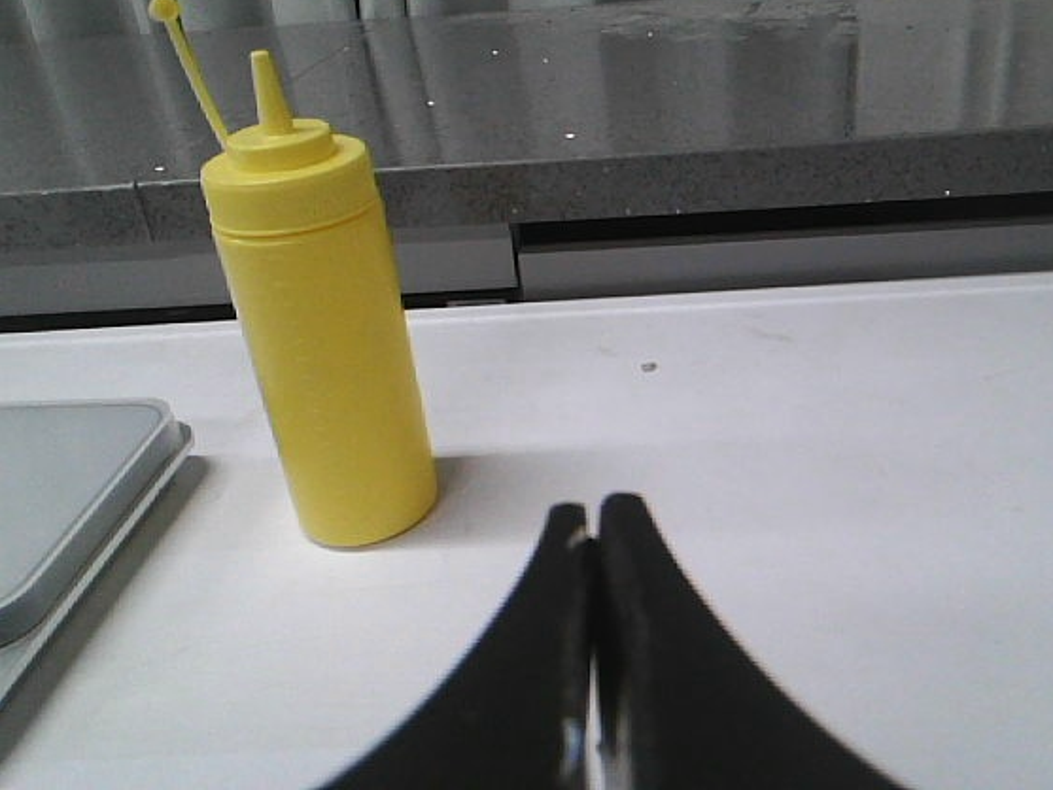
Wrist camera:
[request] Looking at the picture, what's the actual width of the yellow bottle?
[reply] Approximately 0.059 m.
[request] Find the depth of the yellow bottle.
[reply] Estimated at 0.327 m.
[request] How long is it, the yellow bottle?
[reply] Roughly 0.200 m.
